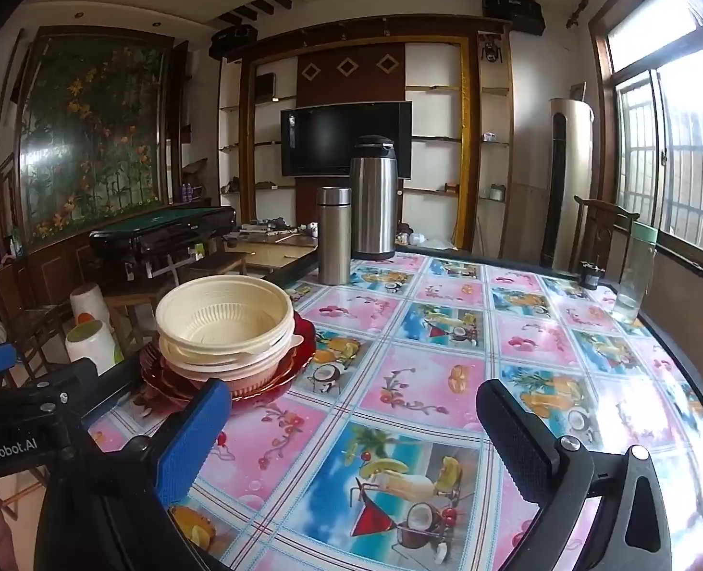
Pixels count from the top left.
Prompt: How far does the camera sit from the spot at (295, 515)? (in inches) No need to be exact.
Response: about 6 in

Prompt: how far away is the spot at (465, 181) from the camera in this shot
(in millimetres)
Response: about 2238 mm

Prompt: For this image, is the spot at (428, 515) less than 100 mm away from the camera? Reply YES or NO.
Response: NO

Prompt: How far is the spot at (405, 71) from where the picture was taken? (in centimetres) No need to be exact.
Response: about 210 cm

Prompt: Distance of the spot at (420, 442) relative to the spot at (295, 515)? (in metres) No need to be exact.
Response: about 0.13 m

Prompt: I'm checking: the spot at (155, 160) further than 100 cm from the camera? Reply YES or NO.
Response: YES

